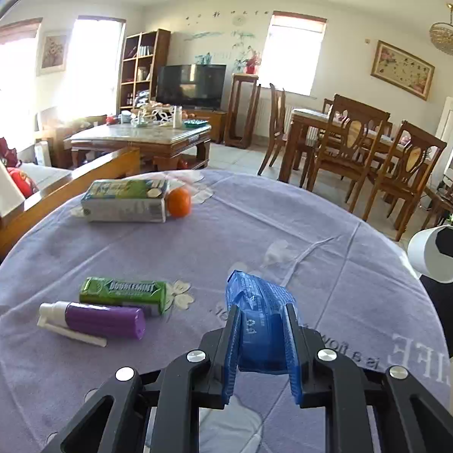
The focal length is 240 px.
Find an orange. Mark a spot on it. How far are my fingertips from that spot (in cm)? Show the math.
Where the fingertips would meet: at (261, 315), depth ≈ 13.1 cm
Orange: at (179, 202), depth ≈ 27.5 cm
Forward = object depth - fingertip depth = 27.5 - 13.1 = 14.4 cm
Right of the fingertips ≈ -10.2 cm
Down from the fingertips ≈ -9.9 cm
Distance = √(forward² + right² + down²) = √(14.4² + (-10.2)² + (-9.9)²) = 20.2 cm
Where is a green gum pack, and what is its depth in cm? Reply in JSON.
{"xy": [122, 292], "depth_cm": 16.5}
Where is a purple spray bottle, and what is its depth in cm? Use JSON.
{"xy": [96, 320], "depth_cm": 14.1}
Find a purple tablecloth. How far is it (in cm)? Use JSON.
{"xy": [343, 248], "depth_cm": 29.5}
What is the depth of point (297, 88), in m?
2.82
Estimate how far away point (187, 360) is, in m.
0.08
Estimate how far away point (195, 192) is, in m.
0.34
